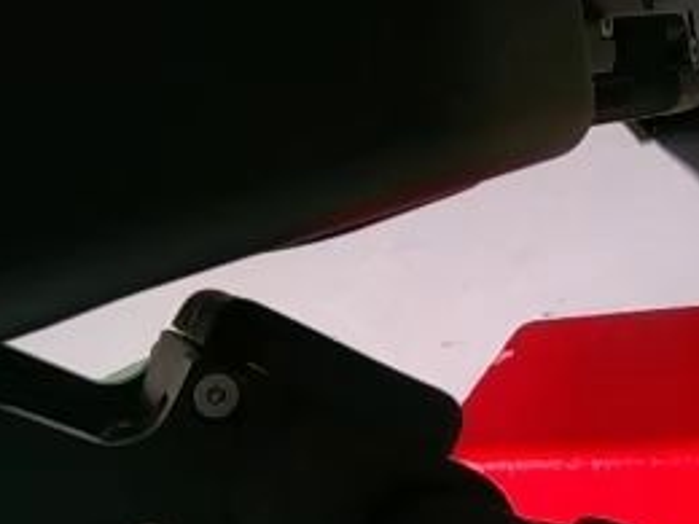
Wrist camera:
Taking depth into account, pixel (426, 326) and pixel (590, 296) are forty-five millimetres apart.
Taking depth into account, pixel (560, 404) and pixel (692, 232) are one hundred forty-seven millimetres apart.
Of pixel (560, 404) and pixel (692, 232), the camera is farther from pixel (692, 232).
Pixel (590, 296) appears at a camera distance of two hundred sixty-one millimetres.
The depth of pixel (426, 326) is two hundred eighty millimetres.
